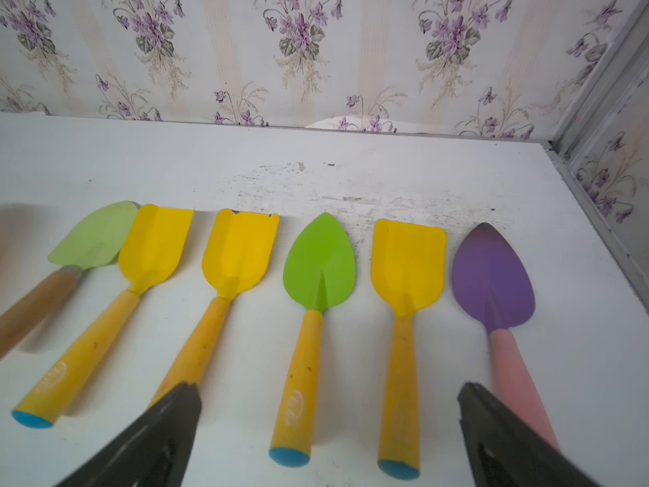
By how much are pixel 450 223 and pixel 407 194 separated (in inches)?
2.60

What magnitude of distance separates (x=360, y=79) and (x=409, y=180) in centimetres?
19.3

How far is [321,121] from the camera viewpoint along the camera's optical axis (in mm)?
507

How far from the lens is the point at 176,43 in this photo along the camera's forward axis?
1.456 ft

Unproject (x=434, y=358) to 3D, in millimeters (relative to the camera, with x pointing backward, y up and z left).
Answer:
(-238, -92, -95)

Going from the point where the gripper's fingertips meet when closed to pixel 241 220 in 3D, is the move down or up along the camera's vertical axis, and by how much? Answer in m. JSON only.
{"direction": "up", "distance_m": 0.075}

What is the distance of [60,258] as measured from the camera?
0.30 metres

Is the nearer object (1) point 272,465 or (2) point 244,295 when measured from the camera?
(1) point 272,465

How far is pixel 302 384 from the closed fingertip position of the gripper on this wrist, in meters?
0.11

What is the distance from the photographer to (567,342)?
247mm

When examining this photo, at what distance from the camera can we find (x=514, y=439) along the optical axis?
0.229 feet

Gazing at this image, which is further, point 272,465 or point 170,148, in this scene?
point 170,148

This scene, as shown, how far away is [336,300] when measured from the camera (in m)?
0.27

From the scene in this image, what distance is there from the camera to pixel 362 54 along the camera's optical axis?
0.43m

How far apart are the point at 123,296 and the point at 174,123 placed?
0.36m

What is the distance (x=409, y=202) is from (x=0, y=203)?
0.55 m

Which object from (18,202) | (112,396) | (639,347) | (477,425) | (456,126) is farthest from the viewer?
(456,126)

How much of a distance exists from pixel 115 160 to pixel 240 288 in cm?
32.7

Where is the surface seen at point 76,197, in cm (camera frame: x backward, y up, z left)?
(-36.8, 5.9, 34.2)

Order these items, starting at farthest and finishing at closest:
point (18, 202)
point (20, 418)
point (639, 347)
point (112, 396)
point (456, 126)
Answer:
1. point (456, 126)
2. point (18, 202)
3. point (639, 347)
4. point (112, 396)
5. point (20, 418)

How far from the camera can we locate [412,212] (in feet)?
1.15

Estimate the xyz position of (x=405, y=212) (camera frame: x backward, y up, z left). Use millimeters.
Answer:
(-351, 37, -103)

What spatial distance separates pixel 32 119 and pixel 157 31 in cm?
31.3

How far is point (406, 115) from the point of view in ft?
1.60

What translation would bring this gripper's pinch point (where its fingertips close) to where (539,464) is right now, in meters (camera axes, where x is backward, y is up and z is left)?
(0.033, 0.004, -0.049)

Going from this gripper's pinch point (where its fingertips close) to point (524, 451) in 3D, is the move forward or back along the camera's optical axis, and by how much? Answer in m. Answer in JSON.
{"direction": "back", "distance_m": 0.029}

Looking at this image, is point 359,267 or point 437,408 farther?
point 359,267
